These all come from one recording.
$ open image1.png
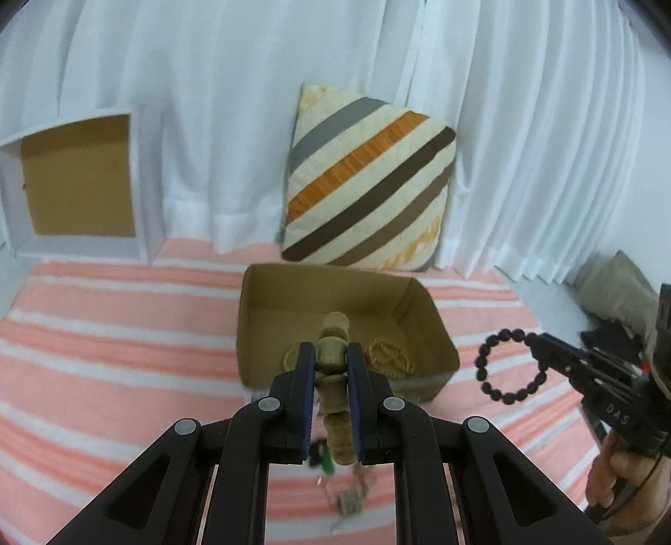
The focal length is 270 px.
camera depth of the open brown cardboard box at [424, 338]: 17 inches
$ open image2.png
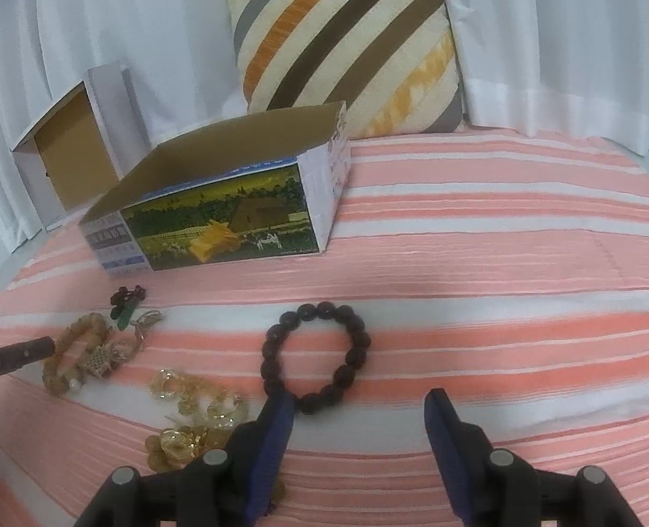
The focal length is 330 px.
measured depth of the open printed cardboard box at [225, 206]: 10 inches
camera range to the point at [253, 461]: 3 inches
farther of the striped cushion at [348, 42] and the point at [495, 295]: the striped cushion at [348, 42]
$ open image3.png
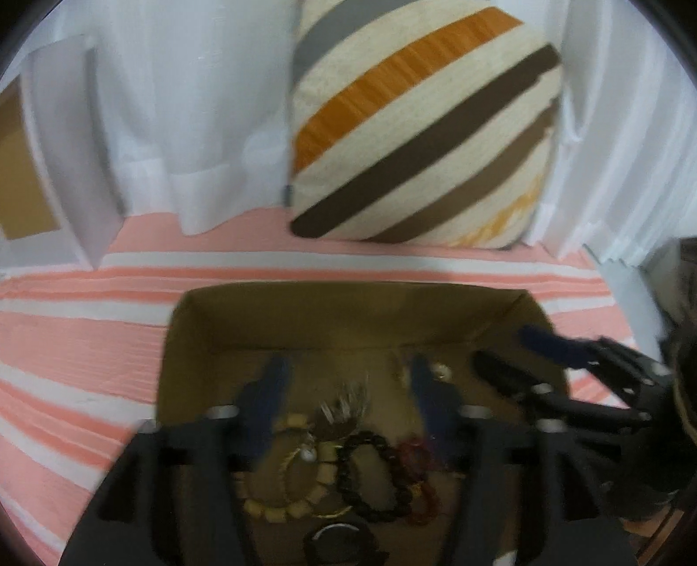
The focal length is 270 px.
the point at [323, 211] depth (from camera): 13 inches
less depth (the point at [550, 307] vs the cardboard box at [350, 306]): the cardboard box at [350, 306]
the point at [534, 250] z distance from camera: 17 inches
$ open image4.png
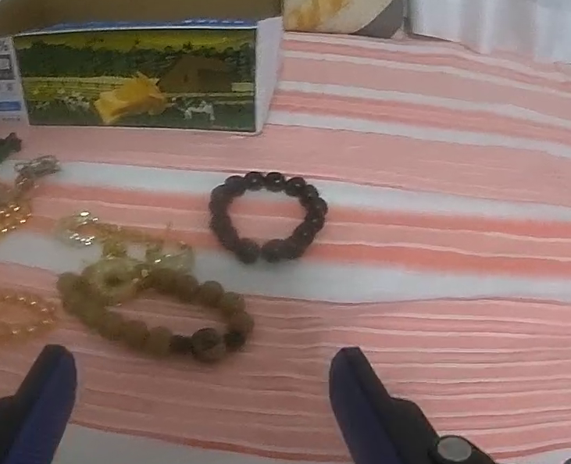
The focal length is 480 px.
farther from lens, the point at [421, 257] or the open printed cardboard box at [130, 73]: the open printed cardboard box at [130, 73]
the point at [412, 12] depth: 25 inches
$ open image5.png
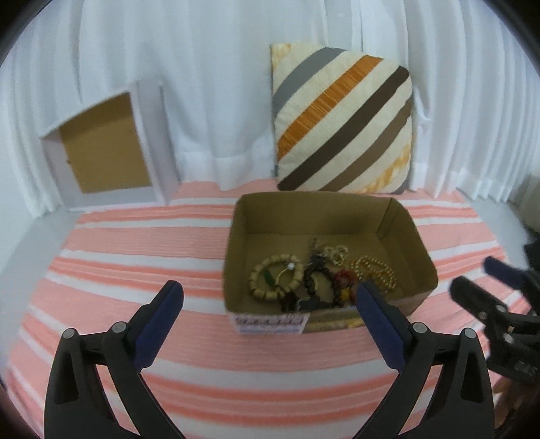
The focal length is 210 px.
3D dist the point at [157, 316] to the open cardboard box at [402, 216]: 15 inches
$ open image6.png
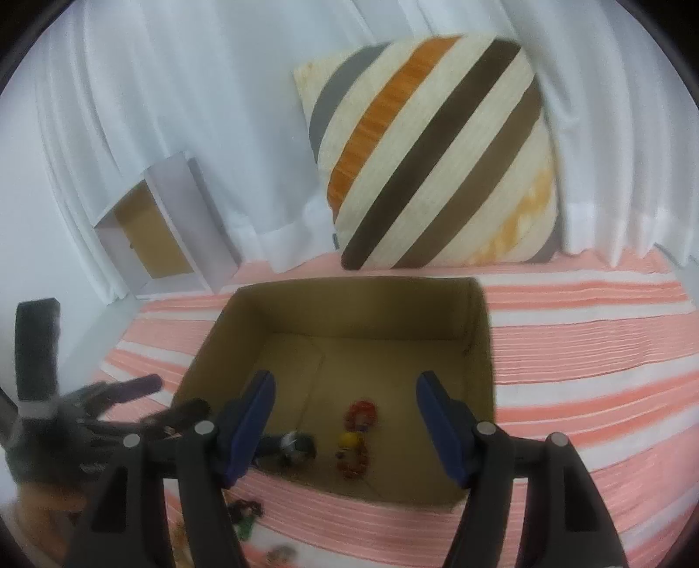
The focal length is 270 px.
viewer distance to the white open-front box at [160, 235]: 24 inches
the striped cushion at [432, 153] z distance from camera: 12 inches
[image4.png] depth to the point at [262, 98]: 13 inches
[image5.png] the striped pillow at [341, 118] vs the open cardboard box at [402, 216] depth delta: 3 inches
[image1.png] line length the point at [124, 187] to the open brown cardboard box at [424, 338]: 26 inches
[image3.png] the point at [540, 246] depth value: 18 inches
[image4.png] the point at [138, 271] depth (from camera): 8 inches
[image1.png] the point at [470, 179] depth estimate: 24 inches
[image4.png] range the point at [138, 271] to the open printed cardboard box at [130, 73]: 7 inches
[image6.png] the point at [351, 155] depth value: 14 inches
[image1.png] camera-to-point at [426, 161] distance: 22 inches
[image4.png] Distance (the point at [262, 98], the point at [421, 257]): 7 inches
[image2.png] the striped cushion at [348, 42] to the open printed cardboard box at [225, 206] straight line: 15 inches
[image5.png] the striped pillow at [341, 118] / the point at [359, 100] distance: 3 inches
